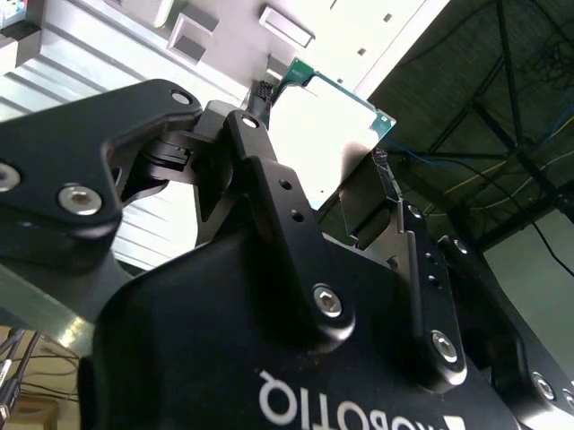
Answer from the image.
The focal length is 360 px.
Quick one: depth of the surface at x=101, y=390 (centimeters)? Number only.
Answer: 5
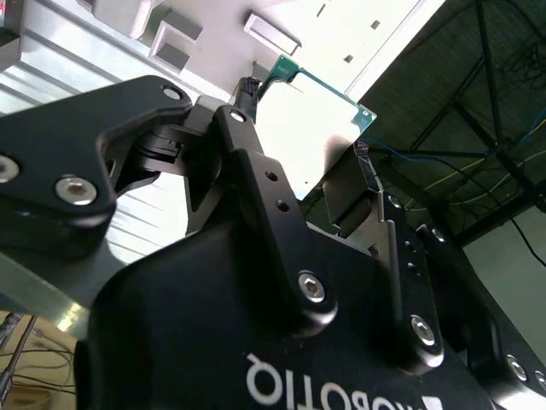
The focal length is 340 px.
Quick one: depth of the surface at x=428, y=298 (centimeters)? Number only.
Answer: 9
